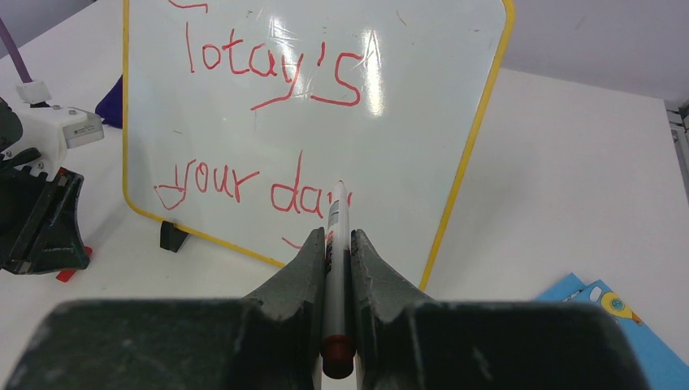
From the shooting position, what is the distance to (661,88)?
0.564 m

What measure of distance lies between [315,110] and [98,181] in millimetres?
342

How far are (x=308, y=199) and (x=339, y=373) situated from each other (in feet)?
0.824

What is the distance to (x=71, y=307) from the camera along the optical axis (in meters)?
0.034

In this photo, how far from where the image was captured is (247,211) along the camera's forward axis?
355mm

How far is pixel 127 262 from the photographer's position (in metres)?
0.394

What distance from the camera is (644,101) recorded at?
1.801ft

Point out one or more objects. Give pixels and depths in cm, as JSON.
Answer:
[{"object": "marker", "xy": [337, 214], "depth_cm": 16.5}, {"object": "small grey label", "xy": [82, 131], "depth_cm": 32.2}]

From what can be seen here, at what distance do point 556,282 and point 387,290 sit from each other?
0.371 m

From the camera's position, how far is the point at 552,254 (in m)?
0.393

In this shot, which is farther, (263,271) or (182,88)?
(263,271)

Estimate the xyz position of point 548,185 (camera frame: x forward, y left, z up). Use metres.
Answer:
(0.451, -0.265, 0.014)

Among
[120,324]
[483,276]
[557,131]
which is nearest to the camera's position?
[120,324]

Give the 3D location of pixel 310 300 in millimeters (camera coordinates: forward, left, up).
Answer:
(77, 7, -23)

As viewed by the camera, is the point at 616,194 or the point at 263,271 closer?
the point at 263,271

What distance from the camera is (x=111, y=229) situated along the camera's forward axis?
420mm

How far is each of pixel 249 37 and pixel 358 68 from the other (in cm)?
10.4

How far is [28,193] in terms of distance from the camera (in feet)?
0.978
